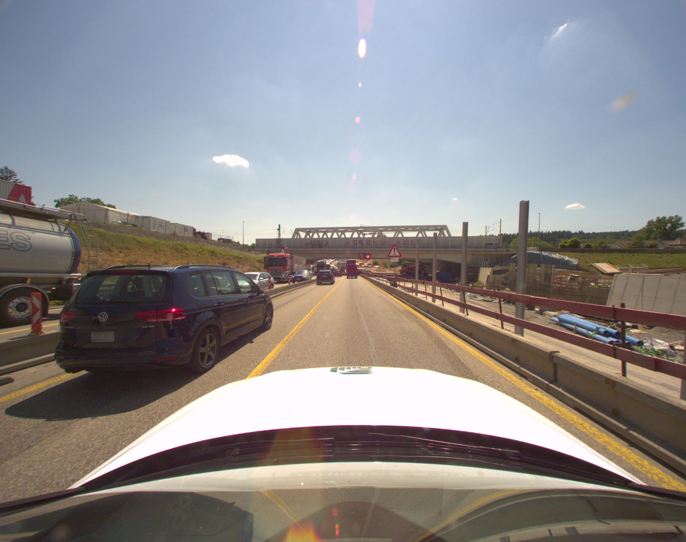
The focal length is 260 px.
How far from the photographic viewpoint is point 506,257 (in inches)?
2412

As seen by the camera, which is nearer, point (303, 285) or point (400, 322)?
point (400, 322)

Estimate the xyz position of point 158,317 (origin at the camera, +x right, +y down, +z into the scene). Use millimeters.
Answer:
(-2254, 562, 3056)

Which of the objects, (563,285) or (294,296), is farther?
(563,285)

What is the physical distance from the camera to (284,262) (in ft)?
109

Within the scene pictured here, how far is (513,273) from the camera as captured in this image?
46278 millimetres

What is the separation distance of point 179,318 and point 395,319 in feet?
19.3

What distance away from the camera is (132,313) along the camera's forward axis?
279 cm

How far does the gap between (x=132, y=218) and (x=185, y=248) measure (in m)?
19.5

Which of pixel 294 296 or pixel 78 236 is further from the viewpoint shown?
pixel 294 296

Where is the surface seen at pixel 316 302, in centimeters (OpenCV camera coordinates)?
(-151, 158, 1249)

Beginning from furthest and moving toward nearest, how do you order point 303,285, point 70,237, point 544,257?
point 544,257
point 303,285
point 70,237

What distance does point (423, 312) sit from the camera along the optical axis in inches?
343

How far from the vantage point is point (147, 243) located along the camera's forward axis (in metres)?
26.5

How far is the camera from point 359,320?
311 inches

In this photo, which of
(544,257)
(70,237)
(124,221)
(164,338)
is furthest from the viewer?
(544,257)

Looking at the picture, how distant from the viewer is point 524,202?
9.86 meters

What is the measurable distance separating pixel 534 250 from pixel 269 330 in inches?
2726

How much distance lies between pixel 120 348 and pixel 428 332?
565cm

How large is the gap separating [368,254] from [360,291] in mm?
50314

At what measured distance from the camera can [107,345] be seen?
264 cm

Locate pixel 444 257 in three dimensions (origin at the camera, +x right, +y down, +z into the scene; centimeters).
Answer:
(2455, -311, 6504)

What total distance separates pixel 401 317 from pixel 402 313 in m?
0.82
